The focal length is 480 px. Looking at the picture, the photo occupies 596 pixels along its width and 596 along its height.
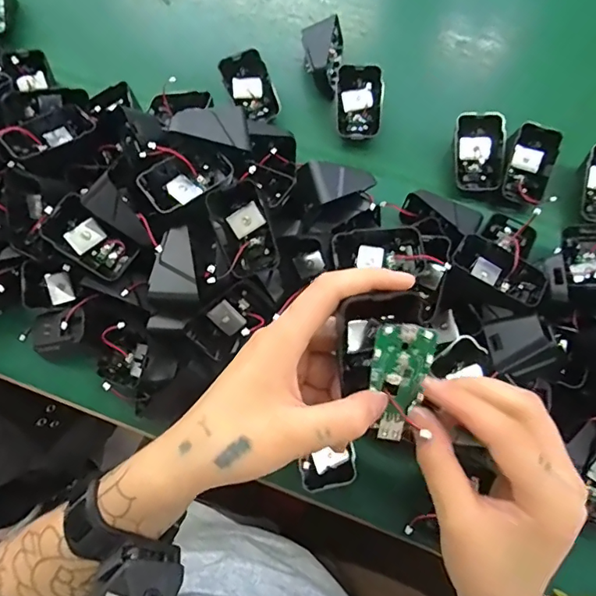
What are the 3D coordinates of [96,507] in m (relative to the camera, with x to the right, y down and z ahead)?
(-0.115, 0.119, 0.275)

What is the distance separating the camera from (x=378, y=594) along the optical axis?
19.52 inches

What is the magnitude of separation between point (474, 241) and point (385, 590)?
365mm

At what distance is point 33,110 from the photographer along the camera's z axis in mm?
422

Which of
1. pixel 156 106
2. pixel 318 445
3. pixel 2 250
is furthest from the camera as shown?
pixel 156 106

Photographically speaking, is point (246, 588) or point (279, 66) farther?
point (279, 66)

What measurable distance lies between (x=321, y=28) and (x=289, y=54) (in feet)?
0.179

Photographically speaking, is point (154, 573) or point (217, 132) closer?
point (154, 573)

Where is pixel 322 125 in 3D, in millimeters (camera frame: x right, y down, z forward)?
(26, -183, 513)

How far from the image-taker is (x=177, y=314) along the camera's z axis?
391 millimetres

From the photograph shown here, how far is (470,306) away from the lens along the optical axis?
0.390 metres

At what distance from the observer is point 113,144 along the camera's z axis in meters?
0.434

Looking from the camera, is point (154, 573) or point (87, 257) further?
point (87, 257)

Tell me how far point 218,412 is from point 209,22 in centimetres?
45.7

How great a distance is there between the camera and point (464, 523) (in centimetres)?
24.3

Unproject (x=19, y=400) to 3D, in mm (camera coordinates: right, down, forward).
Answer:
(-314, 116, 548)

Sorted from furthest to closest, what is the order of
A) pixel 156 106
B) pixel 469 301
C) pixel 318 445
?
1. pixel 156 106
2. pixel 469 301
3. pixel 318 445

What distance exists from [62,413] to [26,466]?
82mm

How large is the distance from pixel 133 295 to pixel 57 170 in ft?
0.415

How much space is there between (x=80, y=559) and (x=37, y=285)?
0.234m

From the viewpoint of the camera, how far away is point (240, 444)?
237 millimetres

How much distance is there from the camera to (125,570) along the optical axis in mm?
256

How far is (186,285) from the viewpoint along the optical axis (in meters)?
0.375
